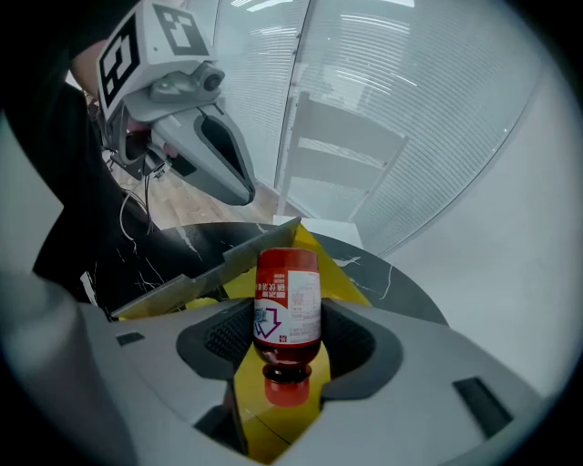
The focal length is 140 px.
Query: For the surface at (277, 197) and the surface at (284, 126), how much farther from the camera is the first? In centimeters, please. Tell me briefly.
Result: Something like 46.3 centimeters.
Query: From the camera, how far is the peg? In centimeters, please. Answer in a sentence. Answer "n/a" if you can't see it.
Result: n/a
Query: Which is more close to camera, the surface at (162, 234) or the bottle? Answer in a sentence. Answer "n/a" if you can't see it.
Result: The bottle is in front.
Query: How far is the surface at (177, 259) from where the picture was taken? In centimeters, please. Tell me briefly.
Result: Depth: 14.1 centimeters.
